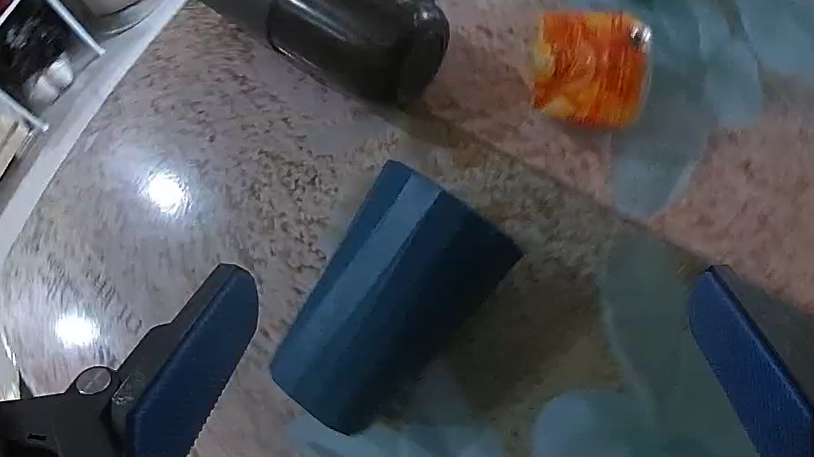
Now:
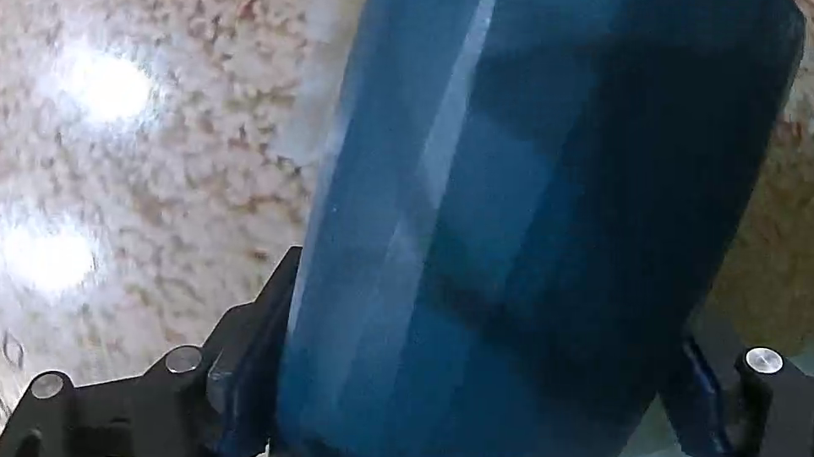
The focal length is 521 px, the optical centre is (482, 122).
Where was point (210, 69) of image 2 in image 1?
[290, 203]
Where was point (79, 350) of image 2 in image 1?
hidden
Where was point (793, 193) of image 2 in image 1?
[565, 304]
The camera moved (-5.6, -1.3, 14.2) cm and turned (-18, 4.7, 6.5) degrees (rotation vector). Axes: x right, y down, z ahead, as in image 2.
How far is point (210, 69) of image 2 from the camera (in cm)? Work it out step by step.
In image 1: (290, 203)
Lens distortion: too large to triangulate
Estimated depth ≈ 12.1 cm
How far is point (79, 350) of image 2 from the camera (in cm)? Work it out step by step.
In image 1: hidden, so can't triangulate
Estimated depth ≈ 10.8 cm
